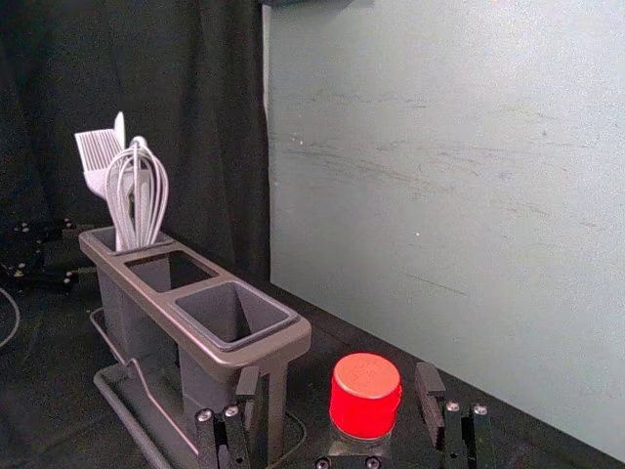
To pick up the cap near x=366, y=396, how wide is it across?
Around 1.2 inches, I'd say.

